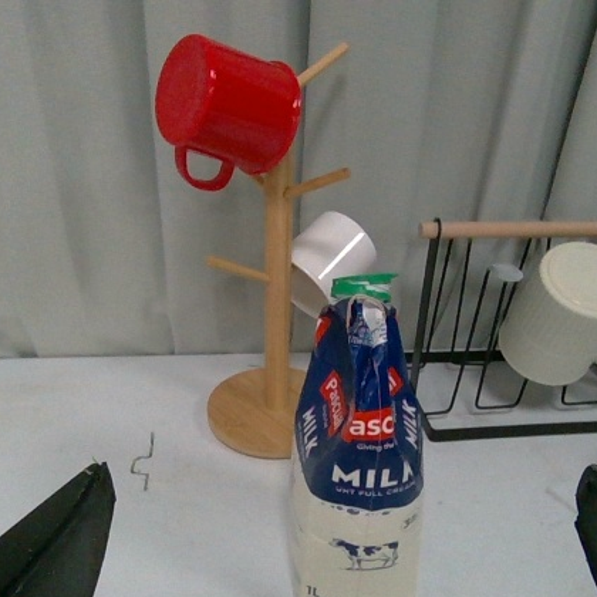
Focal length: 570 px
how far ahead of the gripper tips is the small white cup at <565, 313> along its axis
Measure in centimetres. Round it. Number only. 29
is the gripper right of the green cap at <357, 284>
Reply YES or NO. NO
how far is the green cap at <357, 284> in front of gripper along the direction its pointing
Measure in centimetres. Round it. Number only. 18
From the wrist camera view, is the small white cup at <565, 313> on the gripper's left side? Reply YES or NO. NO
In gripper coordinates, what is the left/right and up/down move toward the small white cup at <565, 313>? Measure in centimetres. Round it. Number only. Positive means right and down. 20, 11
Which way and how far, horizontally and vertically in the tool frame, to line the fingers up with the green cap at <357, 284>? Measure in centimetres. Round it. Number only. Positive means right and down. 3, 4
